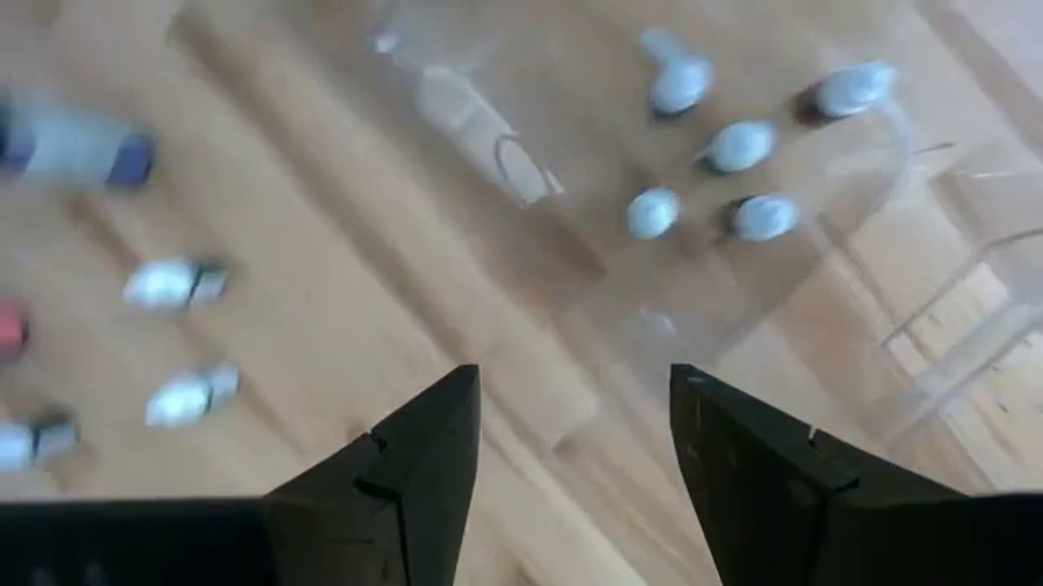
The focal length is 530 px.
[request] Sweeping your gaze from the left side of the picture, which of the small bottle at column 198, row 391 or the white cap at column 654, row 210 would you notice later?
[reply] the white cap
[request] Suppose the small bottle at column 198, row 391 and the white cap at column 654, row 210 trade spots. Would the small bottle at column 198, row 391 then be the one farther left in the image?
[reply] no
